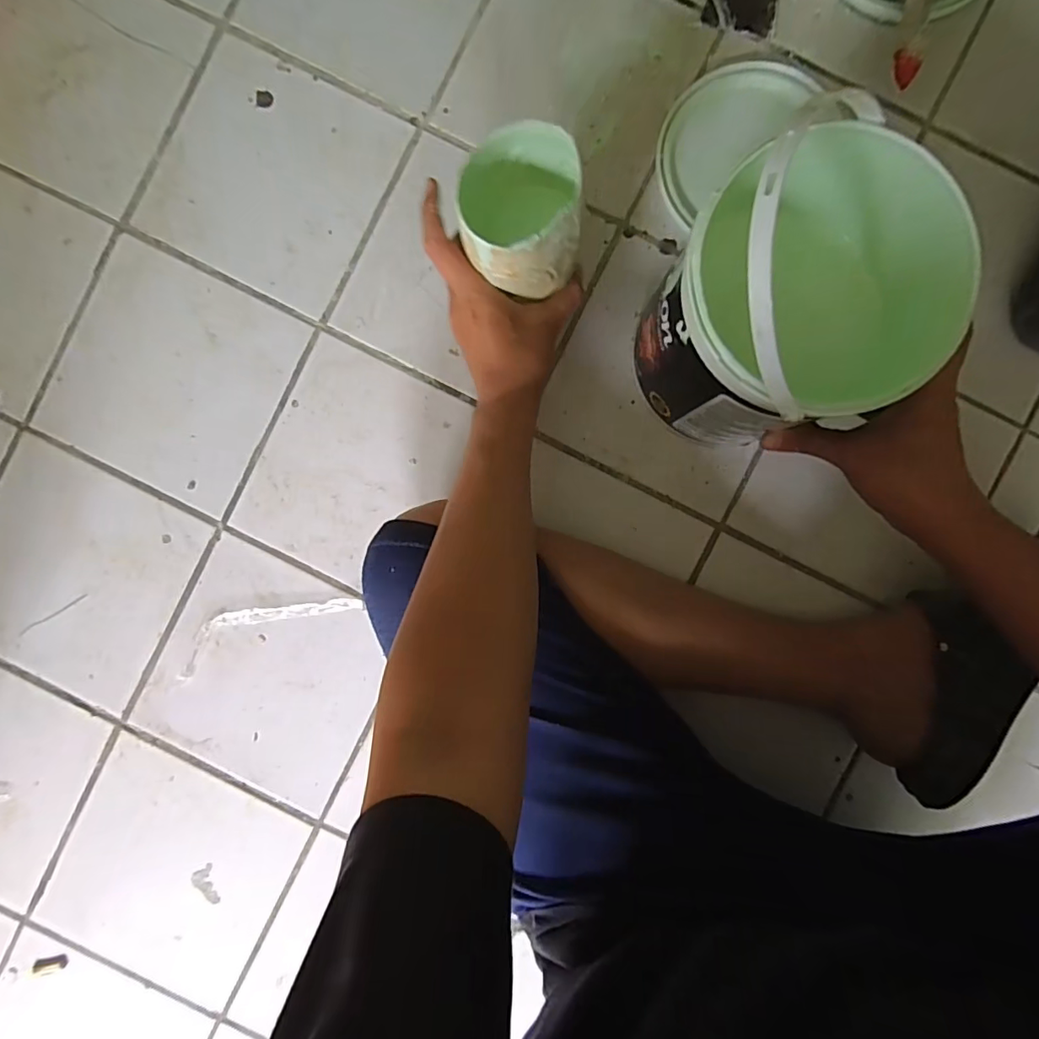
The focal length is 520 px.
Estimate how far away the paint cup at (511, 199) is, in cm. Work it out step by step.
Endpoints: (521, 120), (521, 299)
Real span ≈ 12.9 cm
Span in pixels = 299 - 120 = 179 px
Depth = focal length * real span / span in pixels = 520 * 12.9 / 179 = 37.5 cm
